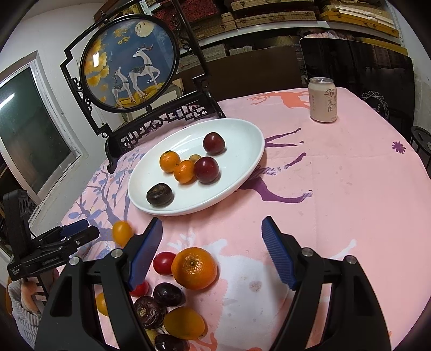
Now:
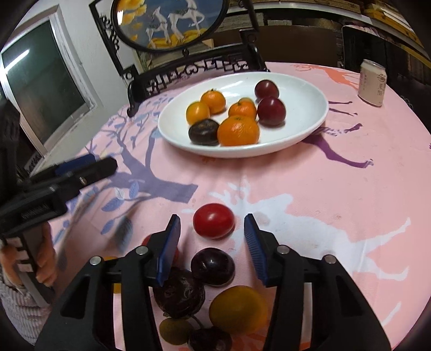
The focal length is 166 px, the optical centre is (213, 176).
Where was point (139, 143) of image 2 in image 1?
[118, 202]
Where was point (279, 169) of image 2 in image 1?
[218, 218]
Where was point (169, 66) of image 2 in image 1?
[137, 122]
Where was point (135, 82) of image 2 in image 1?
[111, 140]
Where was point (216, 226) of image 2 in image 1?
[169, 267]
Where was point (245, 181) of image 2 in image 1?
[191, 232]
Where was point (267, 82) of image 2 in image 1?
[213, 135]
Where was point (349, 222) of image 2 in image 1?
hidden
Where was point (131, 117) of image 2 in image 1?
[111, 174]
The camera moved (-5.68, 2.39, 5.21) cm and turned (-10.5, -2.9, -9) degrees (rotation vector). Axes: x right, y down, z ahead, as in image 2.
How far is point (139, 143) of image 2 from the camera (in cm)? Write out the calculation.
Match in image 1: (118, 202)
Lens distortion: too large to triangulate
Estimated depth ≈ 27.1 cm
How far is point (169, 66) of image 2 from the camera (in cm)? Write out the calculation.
Match in image 1: (137, 122)
Lens distortion: too large to triangulate
Estimated depth ≈ 36.8 cm
